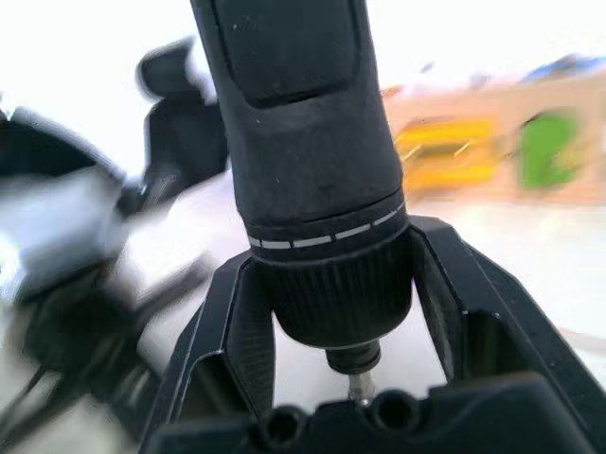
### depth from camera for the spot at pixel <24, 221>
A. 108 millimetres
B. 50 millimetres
A. 108 millimetres

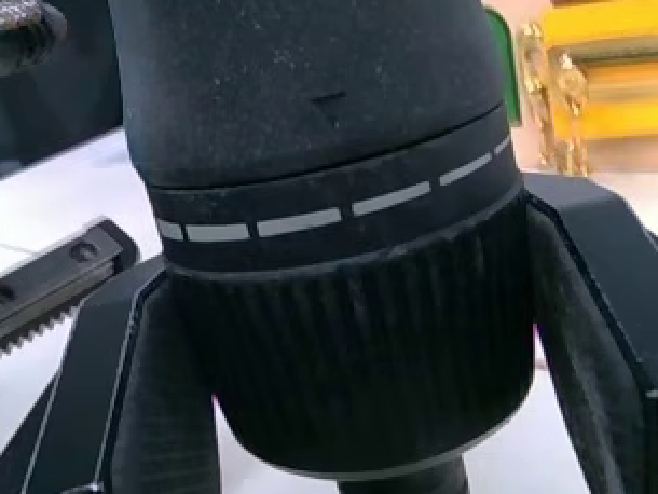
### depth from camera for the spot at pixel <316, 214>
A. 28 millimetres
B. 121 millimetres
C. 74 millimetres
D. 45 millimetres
C. 74 millimetres

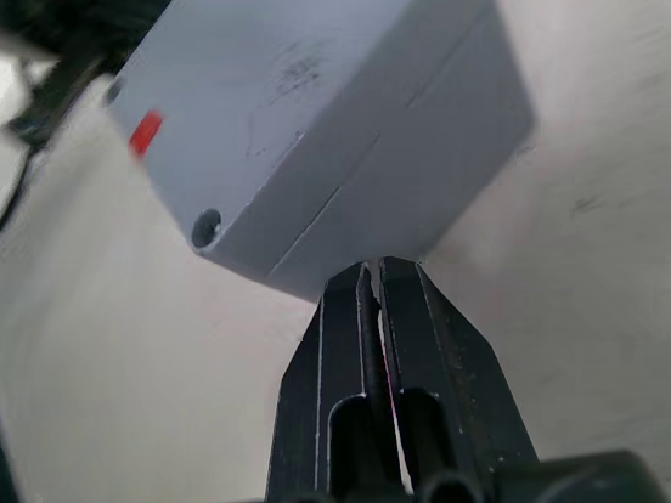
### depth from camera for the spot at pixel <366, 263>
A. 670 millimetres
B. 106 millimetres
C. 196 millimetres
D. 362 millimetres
B. 106 millimetres

